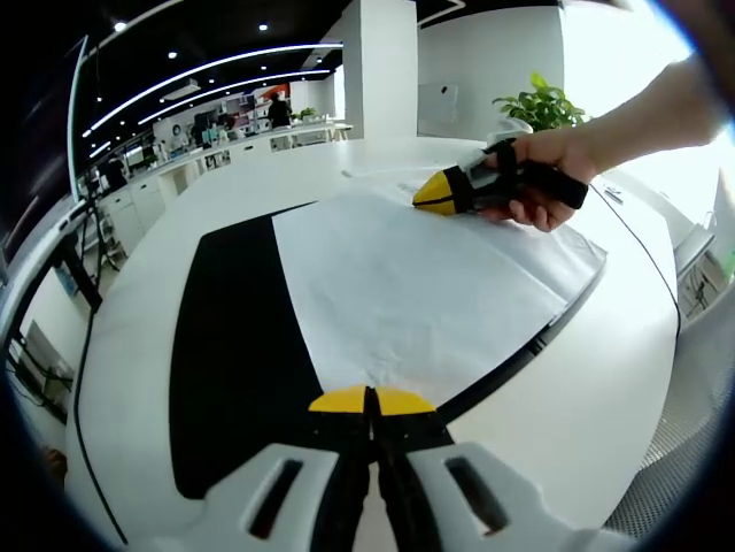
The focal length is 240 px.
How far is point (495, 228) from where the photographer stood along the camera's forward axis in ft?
0.792

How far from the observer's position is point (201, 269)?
21.8 centimetres

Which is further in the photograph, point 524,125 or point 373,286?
point 524,125

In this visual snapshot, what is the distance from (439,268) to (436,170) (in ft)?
1.221

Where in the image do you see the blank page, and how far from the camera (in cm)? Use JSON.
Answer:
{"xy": [402, 277], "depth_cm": 19.0}

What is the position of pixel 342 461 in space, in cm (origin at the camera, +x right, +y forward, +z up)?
(-0.8, 5.6, -5.4)

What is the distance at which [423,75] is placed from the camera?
2.666 metres

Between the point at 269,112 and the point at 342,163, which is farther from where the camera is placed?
the point at 269,112

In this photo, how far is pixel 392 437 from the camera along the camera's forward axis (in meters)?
0.067

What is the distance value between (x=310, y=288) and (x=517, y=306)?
161 mm

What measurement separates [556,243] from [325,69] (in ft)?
24.169

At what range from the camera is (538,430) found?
9.1 centimetres

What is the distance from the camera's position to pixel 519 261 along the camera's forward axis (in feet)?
0.641

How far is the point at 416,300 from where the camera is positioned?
17.0 centimetres

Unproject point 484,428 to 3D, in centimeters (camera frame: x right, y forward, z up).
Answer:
(6.0, 10.0, -8.1)

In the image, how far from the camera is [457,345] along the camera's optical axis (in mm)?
139

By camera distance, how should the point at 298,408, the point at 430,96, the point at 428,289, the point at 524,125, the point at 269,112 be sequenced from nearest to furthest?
1. the point at 298,408
2. the point at 428,289
3. the point at 524,125
4. the point at 430,96
5. the point at 269,112

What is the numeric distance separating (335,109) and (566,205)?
695.2 centimetres
